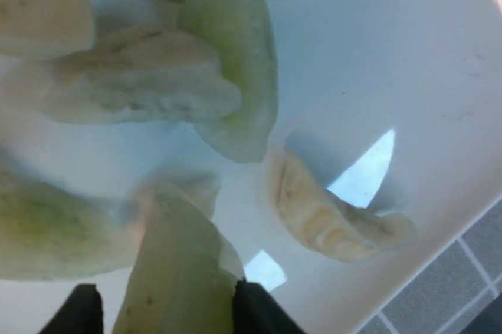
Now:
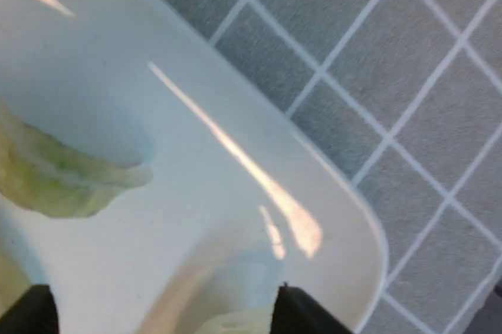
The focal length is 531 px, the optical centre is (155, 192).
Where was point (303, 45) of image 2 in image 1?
out of view
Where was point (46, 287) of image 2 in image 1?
on the gripper
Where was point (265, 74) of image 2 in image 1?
out of view
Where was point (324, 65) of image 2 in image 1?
out of view
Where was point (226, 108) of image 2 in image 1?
out of view
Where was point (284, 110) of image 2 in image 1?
out of view
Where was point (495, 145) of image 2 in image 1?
out of view
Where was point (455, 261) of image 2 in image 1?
out of view
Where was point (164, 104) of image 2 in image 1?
out of view
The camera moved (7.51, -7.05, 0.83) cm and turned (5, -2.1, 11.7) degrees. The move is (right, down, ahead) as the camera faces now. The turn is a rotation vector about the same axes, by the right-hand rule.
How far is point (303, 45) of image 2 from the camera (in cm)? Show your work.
Match in image 1: out of view, so can't triangulate
Depth ≈ 19.7 cm
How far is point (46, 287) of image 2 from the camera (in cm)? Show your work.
Match in image 1: it moves with the camera, so can't triangulate
Depth ≈ 11.4 cm
